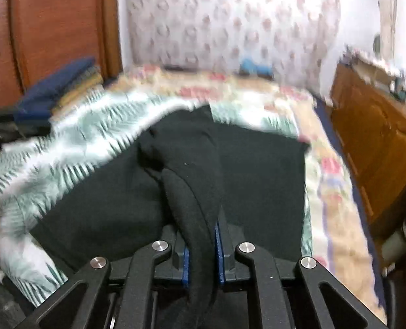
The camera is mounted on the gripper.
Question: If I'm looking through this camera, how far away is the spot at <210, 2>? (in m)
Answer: Approx. 1.532 m

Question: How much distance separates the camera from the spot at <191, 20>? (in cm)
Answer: Approx. 169.9 cm

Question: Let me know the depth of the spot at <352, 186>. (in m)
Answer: Approx. 0.629 m

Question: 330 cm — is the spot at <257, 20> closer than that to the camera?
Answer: Yes

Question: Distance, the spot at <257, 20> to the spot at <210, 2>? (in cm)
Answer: Approx. 50.8 cm

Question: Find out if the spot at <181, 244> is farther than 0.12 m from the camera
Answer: No

